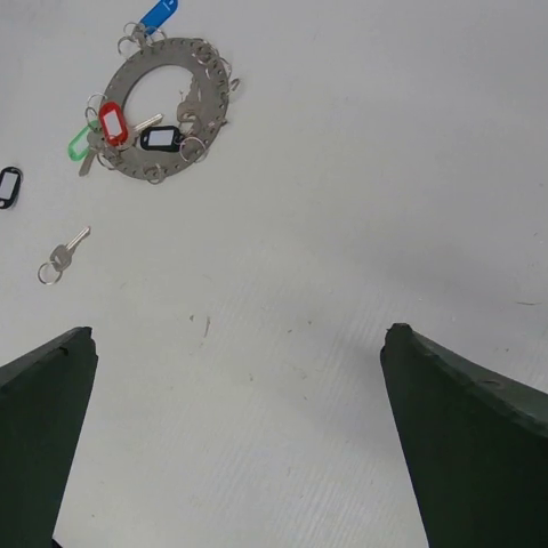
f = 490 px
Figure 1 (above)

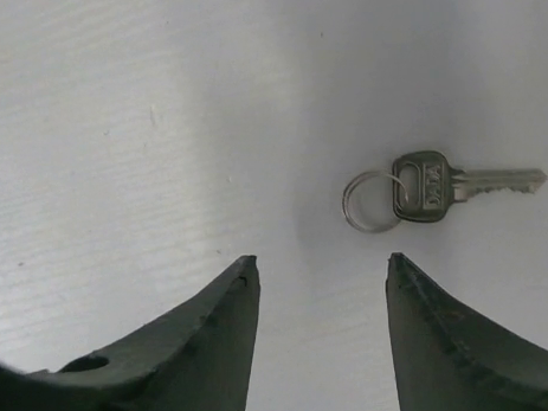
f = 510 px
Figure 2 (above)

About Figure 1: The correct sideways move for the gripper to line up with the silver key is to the left.
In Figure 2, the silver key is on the right.
